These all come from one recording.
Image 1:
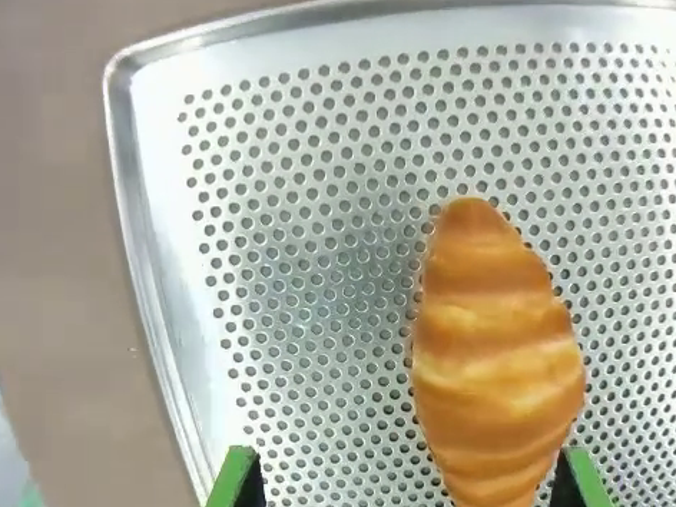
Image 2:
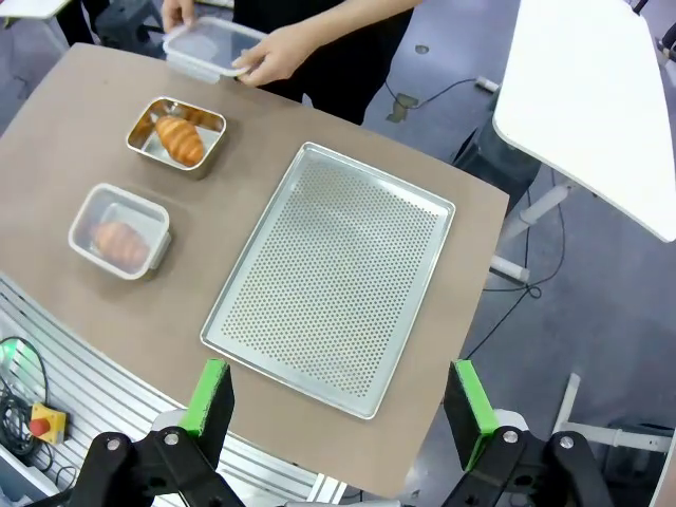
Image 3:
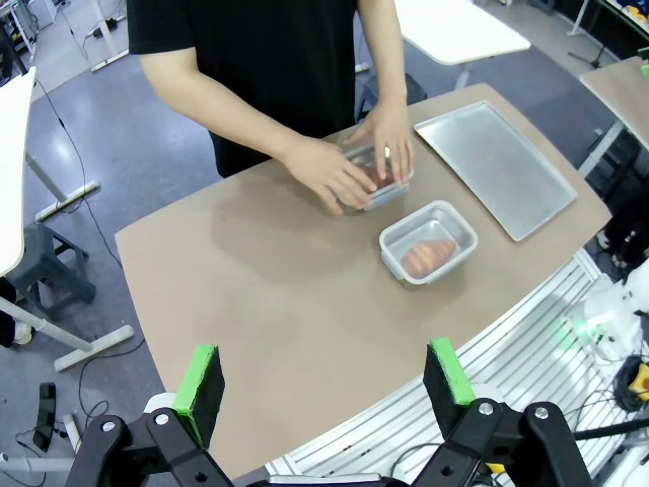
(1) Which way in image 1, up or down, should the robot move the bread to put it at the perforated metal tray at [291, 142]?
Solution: Up.
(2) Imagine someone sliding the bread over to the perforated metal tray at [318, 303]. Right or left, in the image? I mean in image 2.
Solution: Right.
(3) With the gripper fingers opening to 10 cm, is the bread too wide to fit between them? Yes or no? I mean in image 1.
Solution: No.
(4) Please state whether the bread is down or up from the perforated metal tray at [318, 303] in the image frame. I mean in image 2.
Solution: Up.
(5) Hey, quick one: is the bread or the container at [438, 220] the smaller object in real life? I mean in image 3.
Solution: The bread.
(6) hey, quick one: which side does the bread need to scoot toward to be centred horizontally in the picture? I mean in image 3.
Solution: Left.
